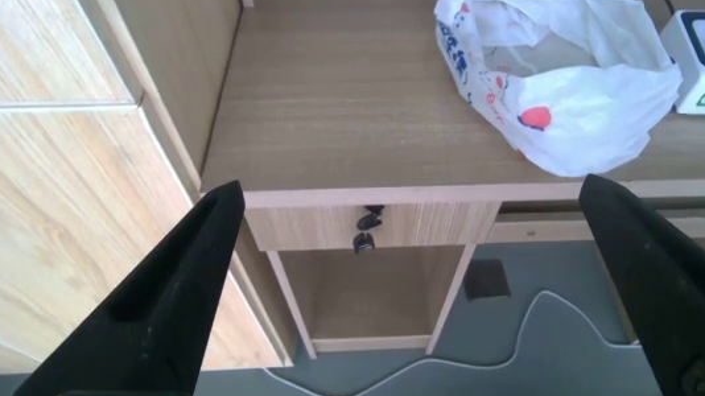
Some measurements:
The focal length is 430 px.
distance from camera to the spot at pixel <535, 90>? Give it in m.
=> Approx. 0.372 m.
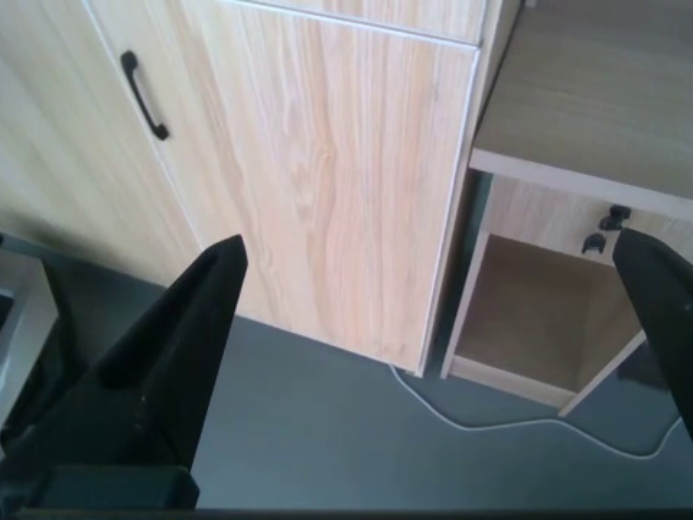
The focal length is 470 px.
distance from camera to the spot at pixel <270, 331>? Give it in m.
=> Approx. 1.152 m.
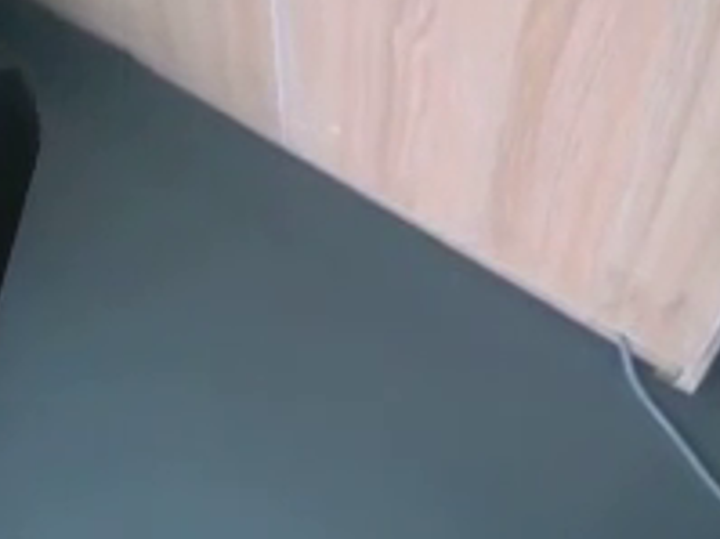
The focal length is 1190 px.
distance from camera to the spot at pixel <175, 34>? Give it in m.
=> Approx. 1.074 m.
